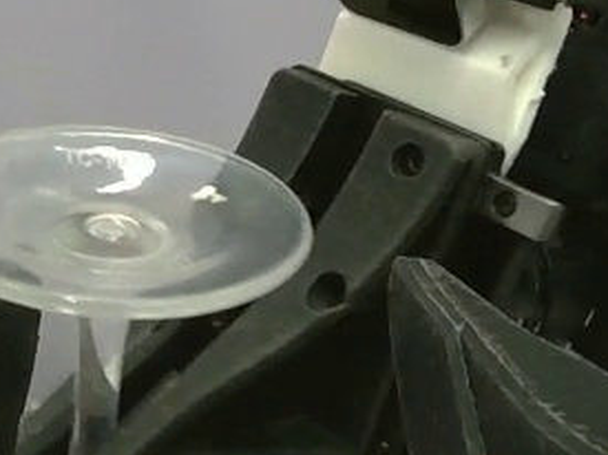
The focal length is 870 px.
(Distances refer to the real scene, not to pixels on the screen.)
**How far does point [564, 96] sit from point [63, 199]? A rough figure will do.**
About 16 cm

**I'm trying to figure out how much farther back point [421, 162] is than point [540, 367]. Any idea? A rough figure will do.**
About 9 cm

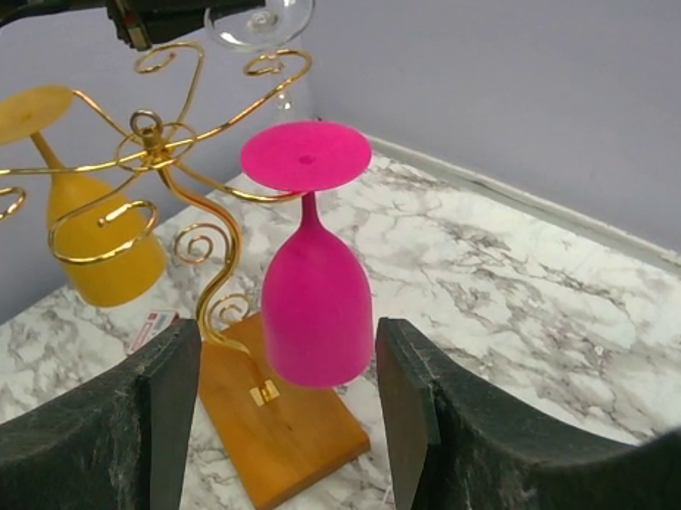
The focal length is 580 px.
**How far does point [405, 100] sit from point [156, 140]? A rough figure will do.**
About 56 cm

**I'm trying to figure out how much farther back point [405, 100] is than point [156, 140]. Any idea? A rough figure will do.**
About 49 cm

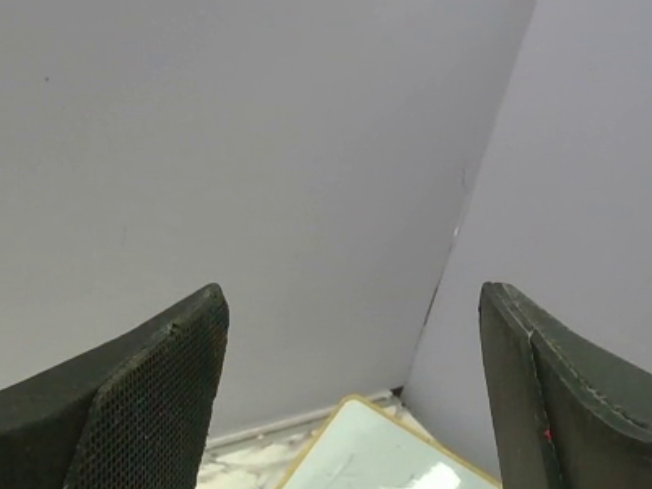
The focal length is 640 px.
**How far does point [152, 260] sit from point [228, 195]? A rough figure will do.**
About 11 cm

